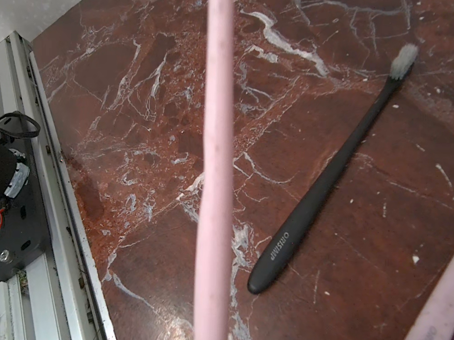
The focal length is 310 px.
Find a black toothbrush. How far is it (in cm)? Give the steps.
Location: (282, 247)
Opposite edges: (251, 292), (418, 48)
Size in the image = √((418 − 251)² + (292 − 48)²) = 296 px
Physical size ≈ 18.5 cm
Depth = focal length × physical size / size in the image = 310 × 18.5 / 296 = 19.4 cm
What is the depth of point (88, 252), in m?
0.254
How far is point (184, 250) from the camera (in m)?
0.219
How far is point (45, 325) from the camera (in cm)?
23.6
